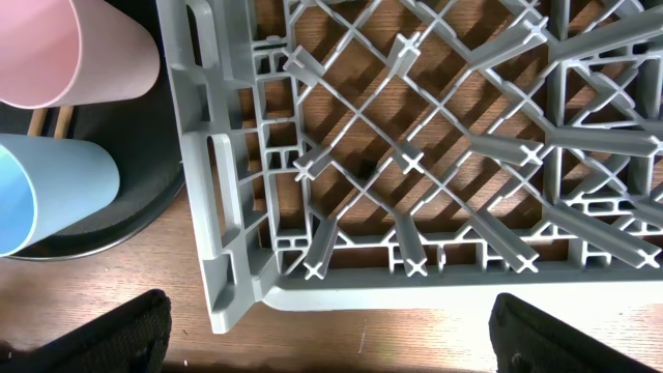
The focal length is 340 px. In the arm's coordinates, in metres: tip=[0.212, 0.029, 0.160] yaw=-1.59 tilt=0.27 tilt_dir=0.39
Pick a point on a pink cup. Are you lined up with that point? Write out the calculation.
Pink cup: pixel (88, 57)
Where the gripper would land: (352, 193)
Error right in the picture ≈ -0.140 m
Error up in the picture ≈ 0.086 m
Picture right, in the arm's axes = (cos(yaw), sin(yaw)) = (cos(-1.59), sin(-1.59)) = (-0.019, -1.000)
Picture up, in the arm's axes = (-sin(yaw), cos(yaw)) = (1.000, -0.019)
Move = error right * picture right + error up * picture up = -0.140 * (-0.019, -1.000) + 0.086 * (1.000, -0.019) = (0.089, 0.138) m
Target = tip + move = (0.212, 0.029) + (0.089, 0.138) = (0.301, 0.167) m
Length of the move = sqrt(0.089^2 + 0.138^2) = 0.164 m
Lined up (within 0.02 m)? 0.164 >= 0.02, so no
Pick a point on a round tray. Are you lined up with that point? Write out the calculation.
Round tray: pixel (130, 125)
Where the gripper would land: (352, 193)
Error right in the picture ≈ -0.180 m
Error up in the picture ≈ 0.050 m
Picture right, in the arm's axes = (cos(yaw), sin(yaw)) = (cos(-1.59), sin(-1.59)) = (-0.019, -1.000)
Picture up, in the arm's axes = (-sin(yaw), cos(yaw)) = (1.000, -0.019)
Move = error right * picture right + error up * picture up = -0.180 * (-0.019, -1.000) + 0.050 * (1.000, -0.019) = (0.053, 0.179) m
Target = tip + move = (0.212, 0.029) + (0.053, 0.179) = (0.265, 0.208) m
Length of the move = sqrt(0.053^2 + 0.179^2) = 0.187 m
Lined up (within 0.02 m)? 0.187 >= 0.02, so no
